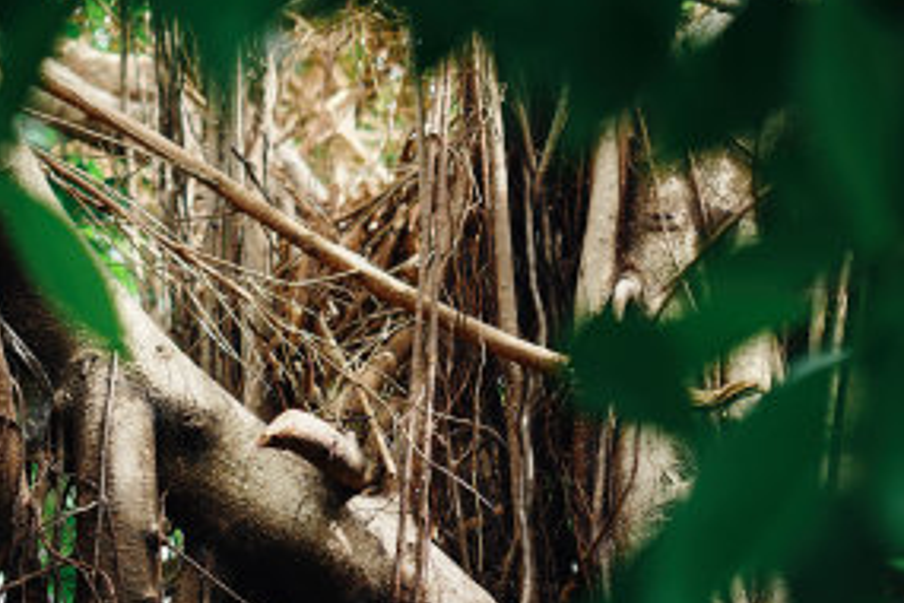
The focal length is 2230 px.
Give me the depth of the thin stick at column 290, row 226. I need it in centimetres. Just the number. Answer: 344.4
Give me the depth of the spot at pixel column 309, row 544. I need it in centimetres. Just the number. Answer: 357.9
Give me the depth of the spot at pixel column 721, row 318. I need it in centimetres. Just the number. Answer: 163.0
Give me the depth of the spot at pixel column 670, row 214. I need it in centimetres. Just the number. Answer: 381.6
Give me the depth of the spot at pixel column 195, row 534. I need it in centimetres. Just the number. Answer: 366.6
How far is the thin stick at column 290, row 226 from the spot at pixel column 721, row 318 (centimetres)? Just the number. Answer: 188.1
